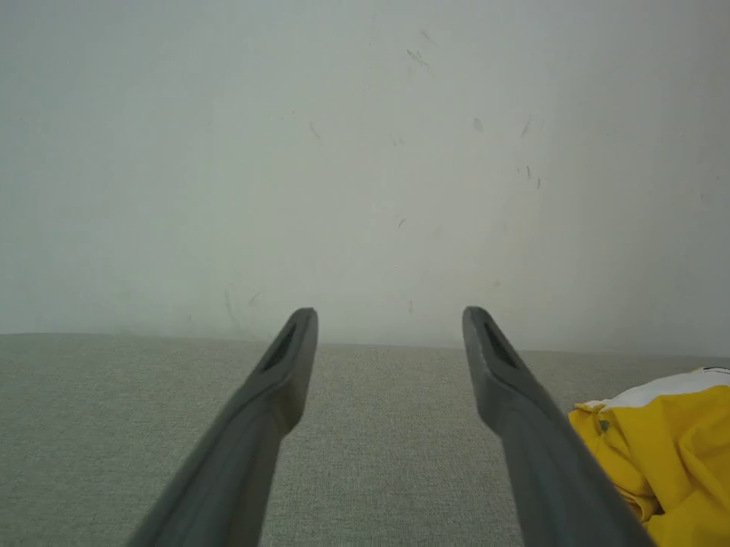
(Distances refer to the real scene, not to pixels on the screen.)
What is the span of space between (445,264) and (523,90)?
0.245 m

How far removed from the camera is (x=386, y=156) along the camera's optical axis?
1.564 feet

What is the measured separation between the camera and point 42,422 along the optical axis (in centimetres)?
30.0

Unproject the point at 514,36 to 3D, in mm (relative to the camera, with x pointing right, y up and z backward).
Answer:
(175, 280, -421)

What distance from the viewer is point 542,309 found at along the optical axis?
1.828 ft

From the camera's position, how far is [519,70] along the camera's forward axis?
435mm

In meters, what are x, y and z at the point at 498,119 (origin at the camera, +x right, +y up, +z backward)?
(0.167, 0.193, -0.457)

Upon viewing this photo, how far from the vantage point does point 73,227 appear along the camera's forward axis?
51.5cm

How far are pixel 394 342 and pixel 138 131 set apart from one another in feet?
1.406

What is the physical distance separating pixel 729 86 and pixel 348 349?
59.9 centimetres

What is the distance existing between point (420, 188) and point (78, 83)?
417 mm

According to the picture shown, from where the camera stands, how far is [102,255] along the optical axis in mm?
529

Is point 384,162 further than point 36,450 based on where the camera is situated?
Yes

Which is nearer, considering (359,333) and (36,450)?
(36,450)

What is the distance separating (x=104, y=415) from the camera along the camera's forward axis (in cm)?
30.9

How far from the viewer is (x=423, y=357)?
41.5 cm

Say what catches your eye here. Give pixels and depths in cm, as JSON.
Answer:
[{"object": "wall", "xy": [406, 152], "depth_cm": 47.5}, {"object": "garment", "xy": [725, 456], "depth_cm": 20.8}]

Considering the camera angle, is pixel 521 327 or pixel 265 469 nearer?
pixel 265 469
